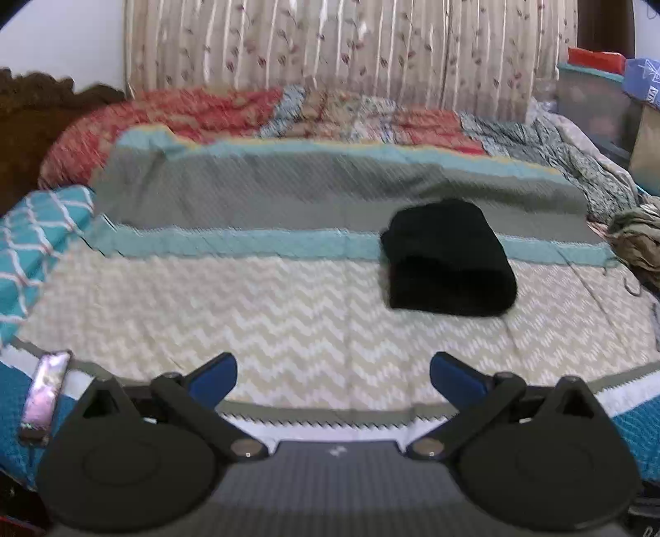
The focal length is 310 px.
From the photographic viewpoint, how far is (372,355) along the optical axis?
14.07 inches

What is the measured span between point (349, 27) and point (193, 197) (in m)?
0.99

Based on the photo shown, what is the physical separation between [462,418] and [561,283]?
53.6 cm

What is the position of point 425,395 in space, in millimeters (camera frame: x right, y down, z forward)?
(95, 119, 303)

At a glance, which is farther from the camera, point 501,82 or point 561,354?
point 501,82

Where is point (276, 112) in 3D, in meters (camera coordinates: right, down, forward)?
(-0.204, -0.579, 0.913)

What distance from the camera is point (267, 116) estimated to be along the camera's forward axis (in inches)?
35.54

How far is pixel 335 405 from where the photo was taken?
0.989ft

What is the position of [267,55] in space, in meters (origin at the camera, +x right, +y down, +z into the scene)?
(-0.294, -0.963, 1.013)

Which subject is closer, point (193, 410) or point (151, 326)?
point (193, 410)

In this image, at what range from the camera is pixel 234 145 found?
71.7 centimetres

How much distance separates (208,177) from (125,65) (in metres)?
1.05

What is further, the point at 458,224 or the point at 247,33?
the point at 247,33

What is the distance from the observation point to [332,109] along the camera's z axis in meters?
0.94

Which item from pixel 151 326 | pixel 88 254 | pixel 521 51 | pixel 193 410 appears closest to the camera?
pixel 193 410

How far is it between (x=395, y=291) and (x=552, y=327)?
24.5 cm

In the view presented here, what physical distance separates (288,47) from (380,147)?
0.77 meters

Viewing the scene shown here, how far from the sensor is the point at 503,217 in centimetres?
62.9

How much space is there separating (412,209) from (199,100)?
3.034 ft

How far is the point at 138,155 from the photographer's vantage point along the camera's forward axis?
634 millimetres

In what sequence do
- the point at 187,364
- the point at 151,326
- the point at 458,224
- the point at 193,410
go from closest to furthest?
the point at 193,410, the point at 187,364, the point at 151,326, the point at 458,224

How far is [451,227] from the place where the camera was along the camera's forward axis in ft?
1.46

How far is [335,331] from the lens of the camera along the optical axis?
387 millimetres
